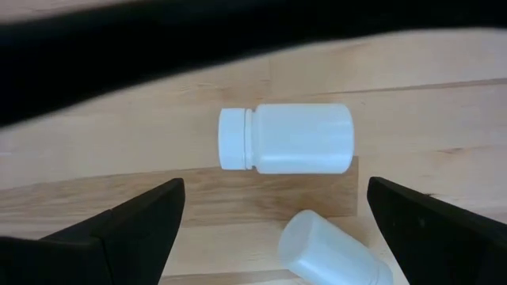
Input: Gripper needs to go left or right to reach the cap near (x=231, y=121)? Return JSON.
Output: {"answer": "left"}
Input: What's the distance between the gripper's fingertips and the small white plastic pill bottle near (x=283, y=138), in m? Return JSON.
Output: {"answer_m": 0.033}
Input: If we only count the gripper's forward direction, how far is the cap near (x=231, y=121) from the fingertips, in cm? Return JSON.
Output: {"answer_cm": 3.6}
